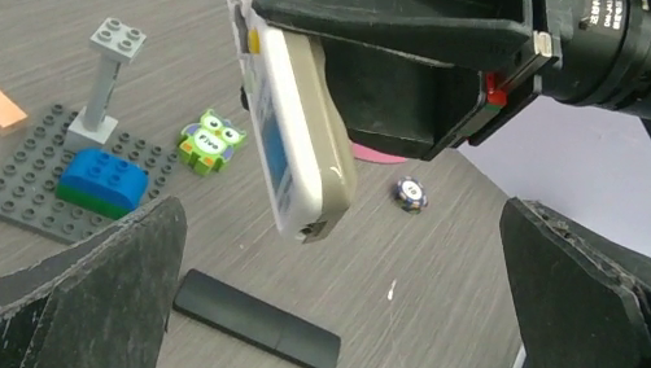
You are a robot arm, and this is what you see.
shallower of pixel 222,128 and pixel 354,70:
pixel 354,70
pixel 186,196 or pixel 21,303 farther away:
pixel 186,196
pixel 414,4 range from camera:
0.17 m
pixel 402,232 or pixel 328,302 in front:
pixel 328,302
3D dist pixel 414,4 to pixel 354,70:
0.05 m
